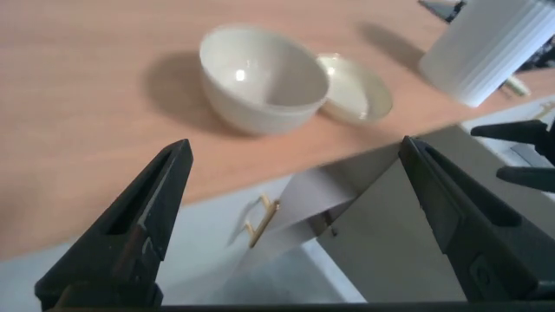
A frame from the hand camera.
Query: is the spot at (39, 250) more distant from the lens than the spot at (381, 216)
Result: no
Query: The spot at (140, 67): more than 75 centimeters from the lens or not?
Result: no
Query: how much farther is the spot at (311, 251) compared to the spot at (377, 243)
Result: 27.4 centimeters
Query: Please estimate how far the spot at (39, 250) lies from the spot at (336, 182).
Result: 73.7 centimeters
Query: how far between the spot at (140, 67) and the spot at (377, 243)
Result: 75.4 centimeters
Query: How much distance lies between the spot at (381, 216) and the spot at (501, 192), point to point?
Result: 30.3 centimeters
Query: Give the depth of the spot at (501, 192) relative to the camera.
Result: 52.9 centimeters
Query: Camera-to-spot at (336, 182) range?
Result: 83.6 centimeters
